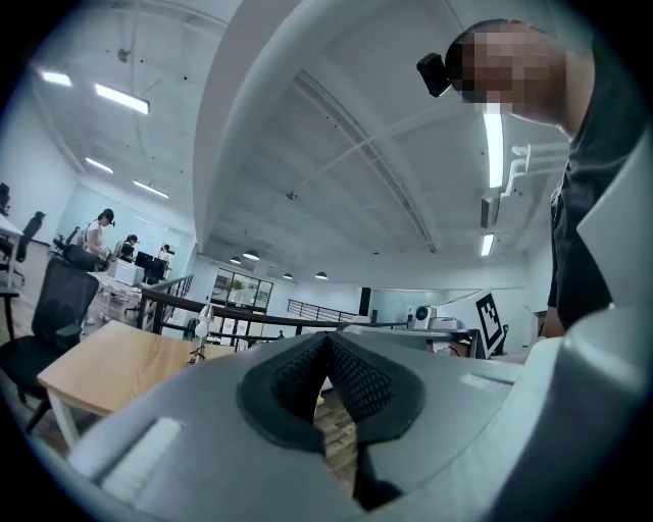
> From this vantage point, how far off is the lamp located at (201, 331)? Round it. Reply in plain English.
It's 0.5 m away.
> Please determine whether point (288, 119) is closer to the camera than point (298, 230). True or false?
True.
> If I'm looking through this camera, how far away is point (255, 174)? Round it. Reply in plain English.
The camera is 3.1 m from point (255, 174).
> Judge whether point (209, 199) lies more than 0.76 m away from the camera. True or false?
True.
> Give the depth of point (187, 221) relative to the camera. Round it. Reply in plain English.
I'd estimate 4.0 m.
> Could you work out the distance between the lamp located at (201, 331) and point (288, 119)? Round it. Reply in plain English.
That's roughly 2.7 m.
